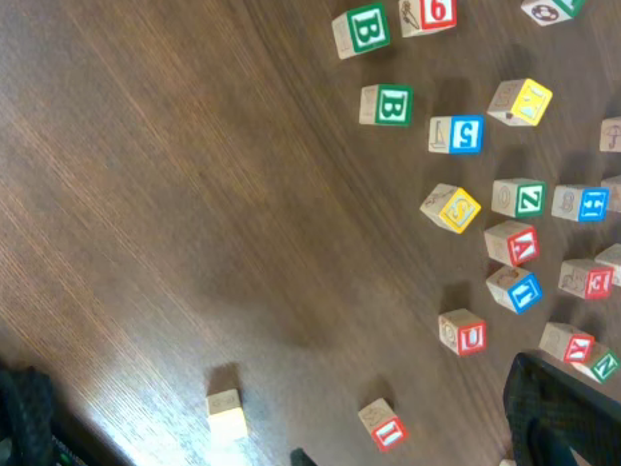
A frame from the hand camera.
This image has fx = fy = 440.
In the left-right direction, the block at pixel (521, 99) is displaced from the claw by twenty-one centimetres right.
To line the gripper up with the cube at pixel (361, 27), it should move seven centimetres right and seven centimetres up.
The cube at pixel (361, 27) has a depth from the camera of thirty-two centimetres.
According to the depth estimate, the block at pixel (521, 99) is thirty-six centimetres from the camera.
